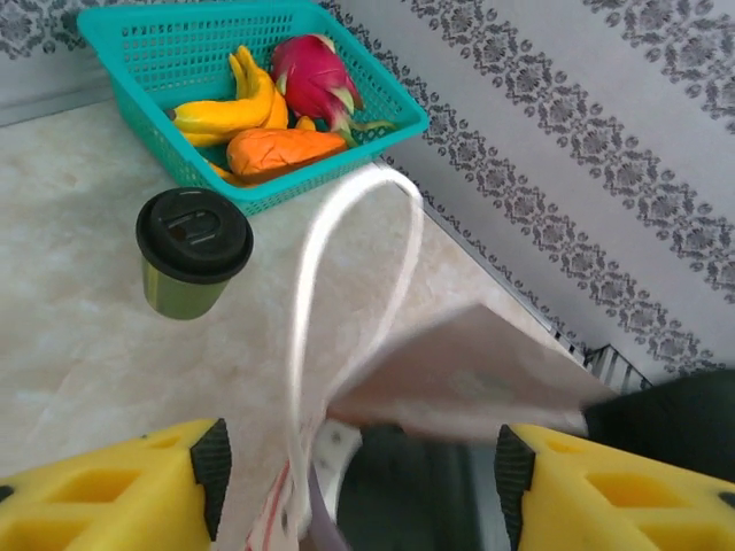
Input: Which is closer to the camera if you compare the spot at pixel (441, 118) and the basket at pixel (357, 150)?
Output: the basket at pixel (357, 150)
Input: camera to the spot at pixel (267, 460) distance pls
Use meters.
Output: roughly 0.399 m
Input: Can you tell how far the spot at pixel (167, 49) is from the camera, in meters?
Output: roughly 0.526 m
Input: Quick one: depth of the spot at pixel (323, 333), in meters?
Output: roughly 0.493 m
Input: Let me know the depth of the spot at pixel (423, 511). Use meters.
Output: roughly 0.139 m
